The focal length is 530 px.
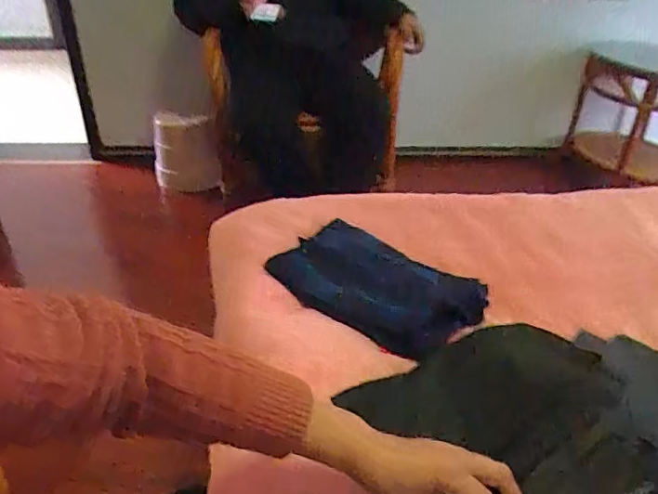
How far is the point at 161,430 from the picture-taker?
406 mm

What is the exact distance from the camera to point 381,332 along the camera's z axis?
0.698 meters

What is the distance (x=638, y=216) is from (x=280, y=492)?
27.18 inches

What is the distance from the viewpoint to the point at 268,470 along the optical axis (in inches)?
19.17

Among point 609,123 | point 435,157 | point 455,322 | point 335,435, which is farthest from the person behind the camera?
point 435,157

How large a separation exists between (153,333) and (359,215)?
0.609 meters

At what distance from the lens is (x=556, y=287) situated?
0.771 m

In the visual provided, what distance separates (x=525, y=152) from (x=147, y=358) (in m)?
2.299

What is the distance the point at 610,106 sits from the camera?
2.063m

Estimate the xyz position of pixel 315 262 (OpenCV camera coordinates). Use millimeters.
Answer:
(-20, 22, 779)

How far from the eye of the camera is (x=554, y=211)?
850 mm

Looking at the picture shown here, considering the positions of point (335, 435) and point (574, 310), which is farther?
point (574, 310)

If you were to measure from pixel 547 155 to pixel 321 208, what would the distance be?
176.1 cm

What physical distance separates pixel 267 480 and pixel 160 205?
1723 millimetres

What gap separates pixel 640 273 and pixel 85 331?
0.754 m

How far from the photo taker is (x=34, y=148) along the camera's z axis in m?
2.102

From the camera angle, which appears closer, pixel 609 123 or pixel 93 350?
pixel 93 350

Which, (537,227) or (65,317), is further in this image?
(537,227)

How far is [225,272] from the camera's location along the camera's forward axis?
90.2 cm

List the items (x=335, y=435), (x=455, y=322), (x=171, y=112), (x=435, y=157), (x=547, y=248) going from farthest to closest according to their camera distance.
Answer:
(x=435, y=157) > (x=171, y=112) > (x=547, y=248) > (x=455, y=322) > (x=335, y=435)

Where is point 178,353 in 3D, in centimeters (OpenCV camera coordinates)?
(-11.2, 7.9, 39.7)

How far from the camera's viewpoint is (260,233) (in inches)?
32.98

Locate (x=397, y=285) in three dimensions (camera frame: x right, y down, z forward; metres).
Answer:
(0.098, 0.055, 0.761)
